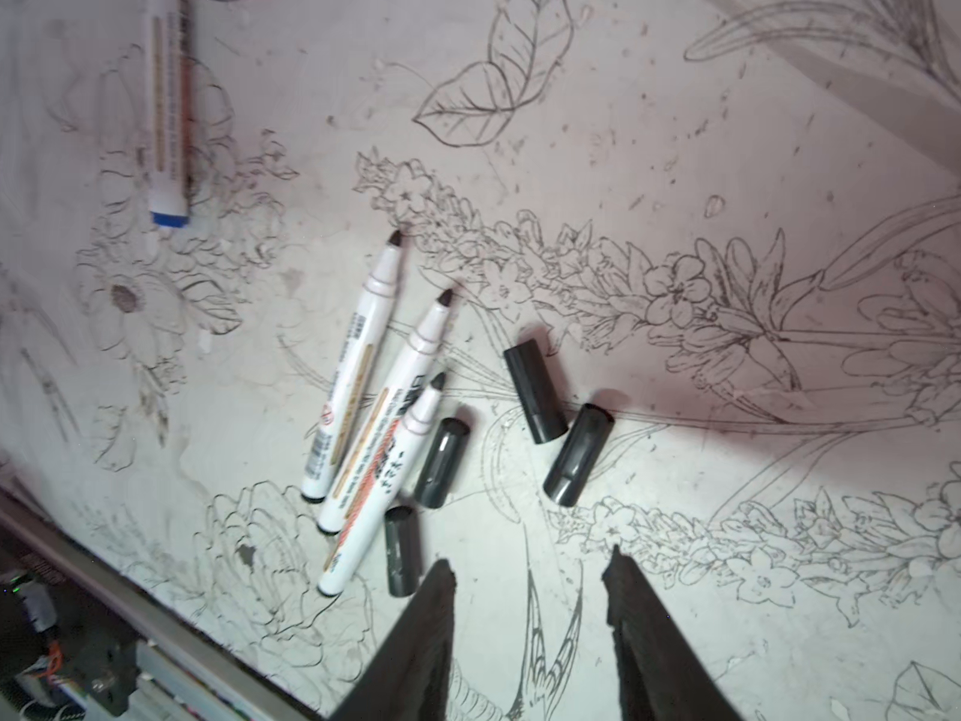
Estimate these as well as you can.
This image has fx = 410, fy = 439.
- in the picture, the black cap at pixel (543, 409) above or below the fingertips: above
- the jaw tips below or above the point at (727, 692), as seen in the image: above
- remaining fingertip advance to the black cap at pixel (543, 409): 0.058 m
